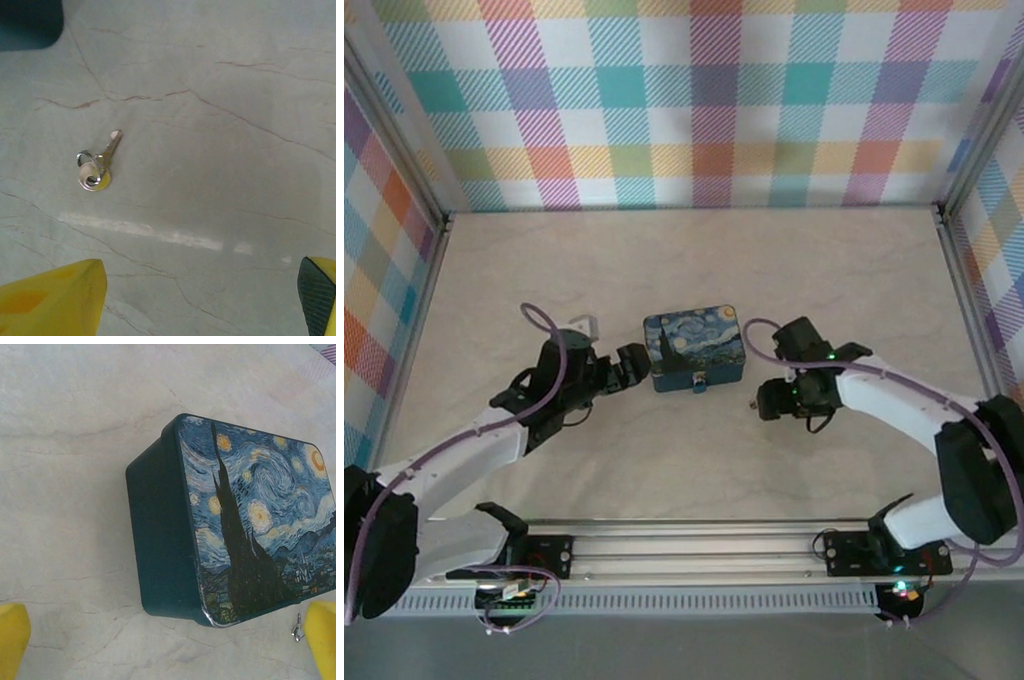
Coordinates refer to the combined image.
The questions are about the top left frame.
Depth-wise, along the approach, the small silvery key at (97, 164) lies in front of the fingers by 44mm.
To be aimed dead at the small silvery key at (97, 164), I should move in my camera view up.
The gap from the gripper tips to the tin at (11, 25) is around 106mm.
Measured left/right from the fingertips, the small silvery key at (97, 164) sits 47mm to the left.
